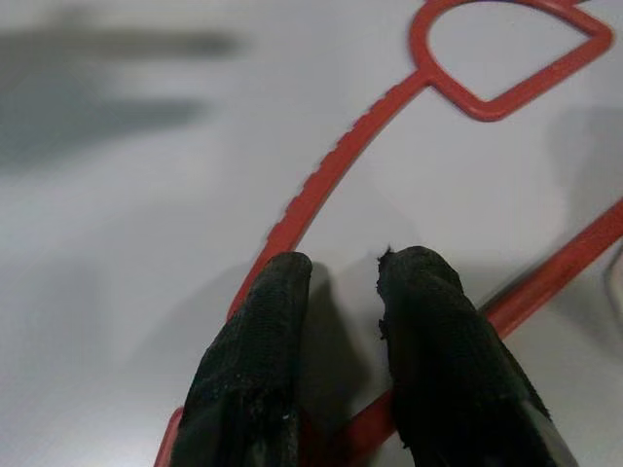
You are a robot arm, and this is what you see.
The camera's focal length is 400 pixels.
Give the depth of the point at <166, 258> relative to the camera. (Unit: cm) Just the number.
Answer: 10.9
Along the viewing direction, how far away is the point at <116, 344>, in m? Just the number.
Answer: 0.099
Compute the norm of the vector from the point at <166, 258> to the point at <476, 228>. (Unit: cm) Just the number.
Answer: 8.9
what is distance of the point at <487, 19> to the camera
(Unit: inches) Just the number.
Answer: 6.1
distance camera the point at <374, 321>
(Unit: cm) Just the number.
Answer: 10.2
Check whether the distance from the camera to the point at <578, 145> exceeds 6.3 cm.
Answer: yes
